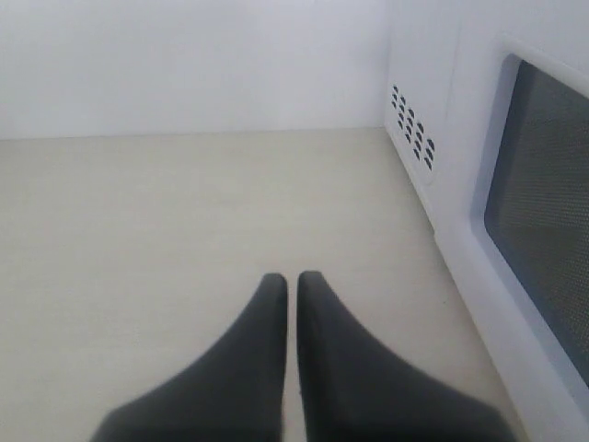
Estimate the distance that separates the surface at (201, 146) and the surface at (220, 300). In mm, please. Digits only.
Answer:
295
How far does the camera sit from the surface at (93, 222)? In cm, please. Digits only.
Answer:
43.6
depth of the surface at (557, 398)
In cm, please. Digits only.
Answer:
22.5
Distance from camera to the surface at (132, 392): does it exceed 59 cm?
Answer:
No
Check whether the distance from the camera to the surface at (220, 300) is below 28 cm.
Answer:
No
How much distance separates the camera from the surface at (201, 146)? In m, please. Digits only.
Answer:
0.594
